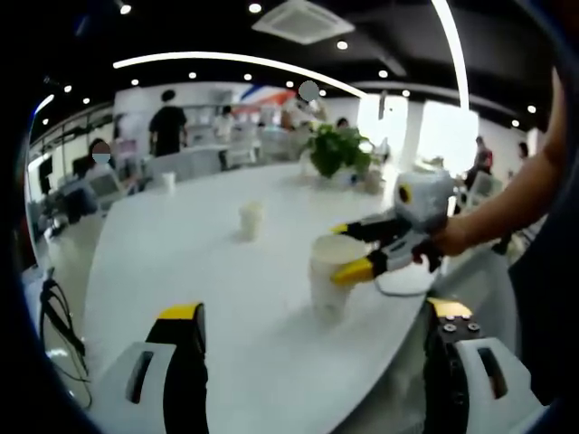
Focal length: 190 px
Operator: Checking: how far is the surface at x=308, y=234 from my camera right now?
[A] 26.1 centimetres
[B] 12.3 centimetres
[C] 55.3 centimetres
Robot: C
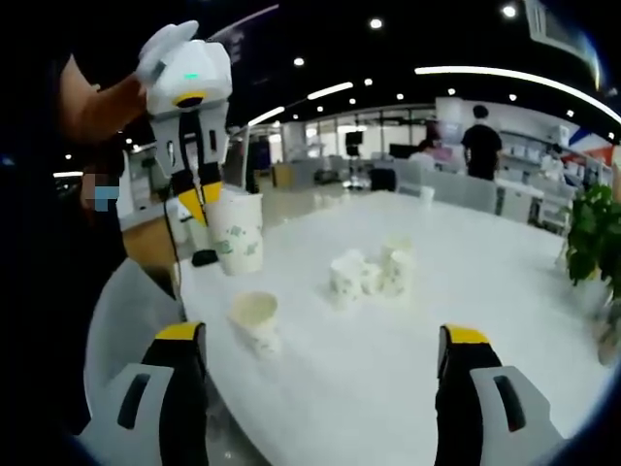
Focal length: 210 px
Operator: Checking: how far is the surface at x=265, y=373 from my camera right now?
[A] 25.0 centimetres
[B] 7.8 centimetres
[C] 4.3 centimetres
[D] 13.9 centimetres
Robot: A
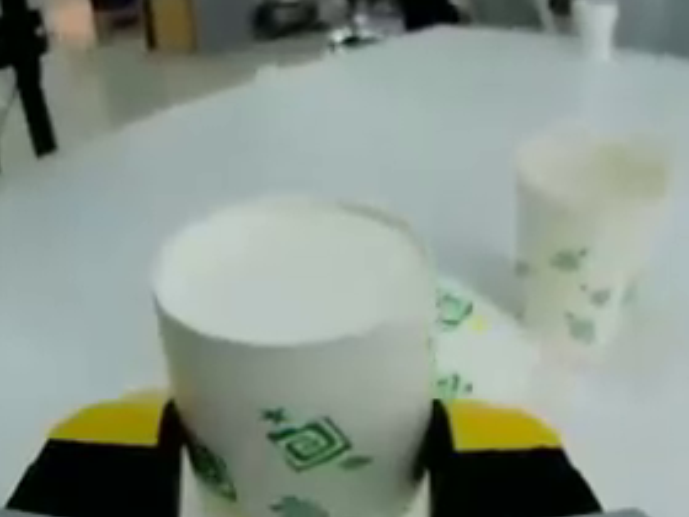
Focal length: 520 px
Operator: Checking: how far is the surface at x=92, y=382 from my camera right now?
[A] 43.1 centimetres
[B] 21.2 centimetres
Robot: B
